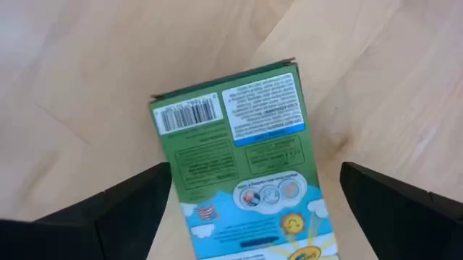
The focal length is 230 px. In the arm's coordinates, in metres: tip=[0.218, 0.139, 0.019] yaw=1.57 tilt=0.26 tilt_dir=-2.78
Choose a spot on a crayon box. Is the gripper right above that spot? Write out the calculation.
Crayon box: pixel (241, 162)
Going straight down, the gripper lands at: (254, 170)
Offset right in the picture ≈ -0.006 m
Offset up in the picture ≈ 0.003 m
Picture right, in the arm's axes = (cos(yaw), sin(yaw)) = (cos(1.57), sin(1.57)) = (0.001, 1.000)
Picture up, in the arm's axes = (-sin(yaw), cos(yaw)) = (-1.000, 0.001)
Move = offset right × picture right + offset up × picture up = -0.006 × (0.001, 1.000) + 0.003 × (-1.000, 0.001) = (-0.003, -0.006) m
Target = tip + move = (0.218, 0.139) + (-0.003, -0.006) = (0.215, 0.133) m
Length of the move = √((-0.003)² + (-0.006)²) = 0.007 m
Lined up (within 0.02 m)? 0.007 < 0.02, so yes
